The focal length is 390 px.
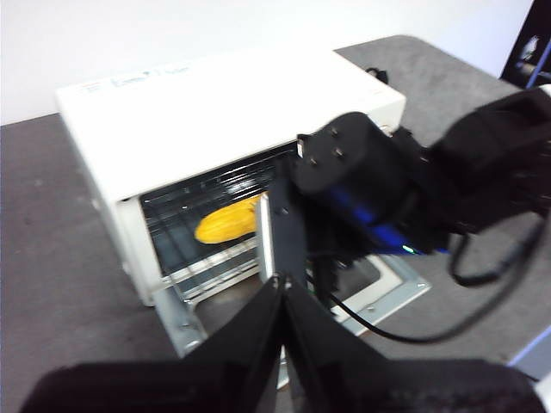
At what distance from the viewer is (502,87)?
3.034ft

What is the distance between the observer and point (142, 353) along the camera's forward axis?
44.0cm

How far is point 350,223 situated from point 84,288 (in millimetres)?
388

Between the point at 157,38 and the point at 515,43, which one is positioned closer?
the point at 157,38

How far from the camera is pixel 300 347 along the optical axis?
0.287 feet

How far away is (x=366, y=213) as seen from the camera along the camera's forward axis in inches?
9.23

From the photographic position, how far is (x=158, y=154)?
1.206ft

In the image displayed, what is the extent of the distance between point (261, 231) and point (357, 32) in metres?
0.965

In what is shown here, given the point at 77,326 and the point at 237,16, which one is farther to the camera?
the point at 237,16

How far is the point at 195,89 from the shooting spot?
1.481 feet

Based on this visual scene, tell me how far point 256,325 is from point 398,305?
1.300ft

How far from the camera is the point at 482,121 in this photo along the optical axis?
0.218 metres

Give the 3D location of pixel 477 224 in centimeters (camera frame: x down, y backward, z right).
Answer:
(1.0, -23.8, 11.9)

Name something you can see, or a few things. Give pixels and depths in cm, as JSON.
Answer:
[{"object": "oven", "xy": [216, 103], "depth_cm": 43.3}, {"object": "corn", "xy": [225, 224], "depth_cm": 43.6}]

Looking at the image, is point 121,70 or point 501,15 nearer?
point 121,70

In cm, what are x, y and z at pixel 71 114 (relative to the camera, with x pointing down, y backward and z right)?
(-9.5, -39.9, -21.4)

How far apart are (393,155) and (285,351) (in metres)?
0.147

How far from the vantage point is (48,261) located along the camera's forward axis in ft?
1.693
